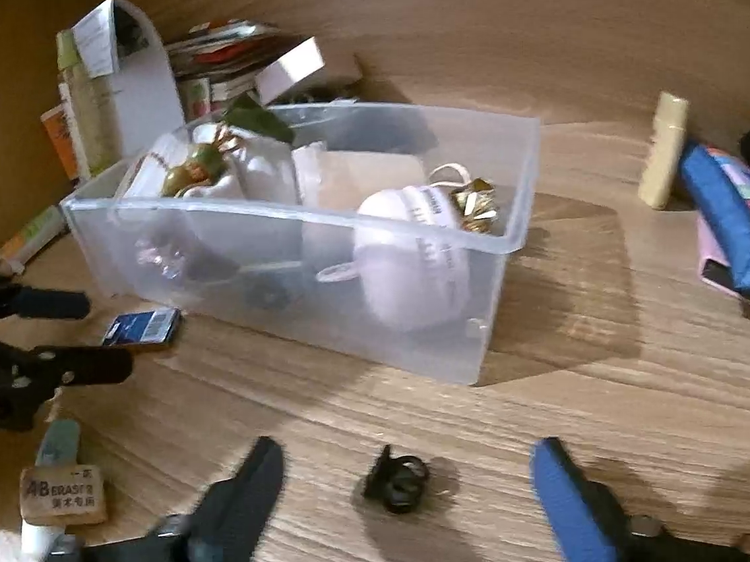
Please report the distance between the lens and the barcode near (143, 327). I need it in millimeters. Just the number.
=> 192
I'd like to know the width of the small black clip near (397, 483). I need it in millimeters. Just the number.
=> 21
Which one is closer up, the cream tube near (664, 151) or the small black clip near (397, 483)?
=> small black clip
Estimate the real-world distance between the cream tube near (664, 151) and the small black clip near (397, 483). I need it in millimeters. Just the number.
=> 309
